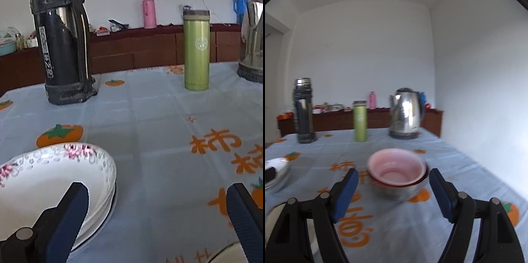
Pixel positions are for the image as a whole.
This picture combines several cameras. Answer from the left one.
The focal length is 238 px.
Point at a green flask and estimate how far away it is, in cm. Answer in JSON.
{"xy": [197, 51], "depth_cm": 50.3}
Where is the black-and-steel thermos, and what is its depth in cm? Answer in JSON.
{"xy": [61, 36], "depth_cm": 45.8}
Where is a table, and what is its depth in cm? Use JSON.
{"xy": [146, 128], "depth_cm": 40.1}
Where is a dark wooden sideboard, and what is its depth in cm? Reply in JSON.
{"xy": [138, 51], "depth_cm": 216.0}
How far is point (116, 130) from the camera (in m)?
0.40
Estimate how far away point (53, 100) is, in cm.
52.4
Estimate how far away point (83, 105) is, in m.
0.51
